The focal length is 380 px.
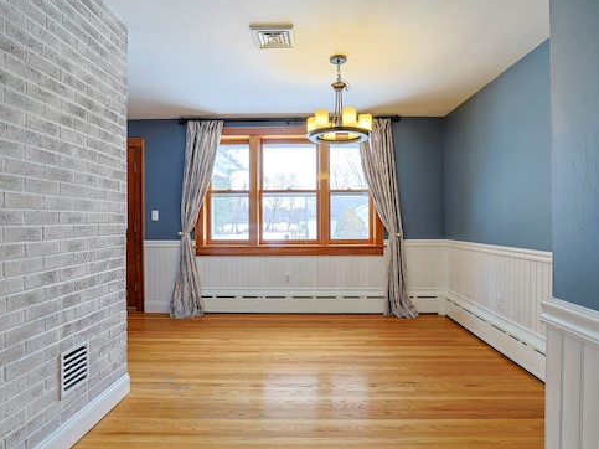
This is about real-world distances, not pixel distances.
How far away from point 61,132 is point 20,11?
20.4 inches

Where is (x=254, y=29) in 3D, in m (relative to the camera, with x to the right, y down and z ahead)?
(-0.29, -1.28, 2.47)

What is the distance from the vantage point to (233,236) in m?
4.83

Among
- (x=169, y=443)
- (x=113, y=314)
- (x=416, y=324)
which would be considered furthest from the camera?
(x=416, y=324)

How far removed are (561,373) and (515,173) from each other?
229 centimetres

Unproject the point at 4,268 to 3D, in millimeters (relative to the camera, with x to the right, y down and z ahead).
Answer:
(-1180, 175, 1522)

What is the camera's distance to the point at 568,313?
1179mm

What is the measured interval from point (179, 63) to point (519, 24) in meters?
2.47

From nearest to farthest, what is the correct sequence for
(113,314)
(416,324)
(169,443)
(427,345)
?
1. (169,443)
2. (113,314)
3. (427,345)
4. (416,324)

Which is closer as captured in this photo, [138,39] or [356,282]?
[138,39]

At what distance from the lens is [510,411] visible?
7.53 ft

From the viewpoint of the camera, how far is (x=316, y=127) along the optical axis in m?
3.11

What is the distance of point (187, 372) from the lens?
2.88 meters

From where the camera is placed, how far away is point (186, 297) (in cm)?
458

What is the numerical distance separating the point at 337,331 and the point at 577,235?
300 cm

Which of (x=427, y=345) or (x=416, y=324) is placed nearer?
(x=427, y=345)

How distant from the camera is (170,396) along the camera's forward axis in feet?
8.19

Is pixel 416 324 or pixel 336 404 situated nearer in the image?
pixel 336 404

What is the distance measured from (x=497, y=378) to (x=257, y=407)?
1737mm

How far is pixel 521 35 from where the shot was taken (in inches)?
102

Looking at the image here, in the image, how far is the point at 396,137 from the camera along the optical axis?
4697 millimetres

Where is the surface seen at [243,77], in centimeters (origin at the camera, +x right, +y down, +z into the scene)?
(-49, -130, 335)

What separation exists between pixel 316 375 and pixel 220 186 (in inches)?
110
